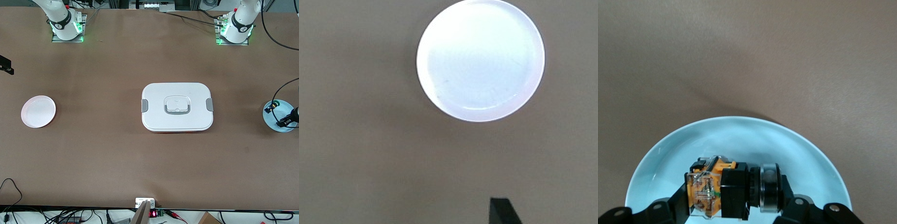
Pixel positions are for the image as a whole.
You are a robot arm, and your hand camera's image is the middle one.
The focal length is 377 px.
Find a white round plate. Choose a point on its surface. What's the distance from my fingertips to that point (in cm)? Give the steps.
Where the fingertips would meet: pixel (382, 206), depth ≈ 16.4 cm
White round plate: pixel (481, 58), depth ≈ 56.5 cm
Forward = object depth - fingertip depth = 56.5 - 16.4 = 40.1 cm
Right of the fingertips ≈ 12.1 cm
Down from the fingertips ≈ -7.6 cm
Straight-line distance = √(forward² + right² + down²) = √(40.1² + 12.1² + (-7.6)²) = 42.6 cm
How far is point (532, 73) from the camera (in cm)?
55.6
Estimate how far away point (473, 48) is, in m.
0.563
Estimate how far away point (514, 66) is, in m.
0.565
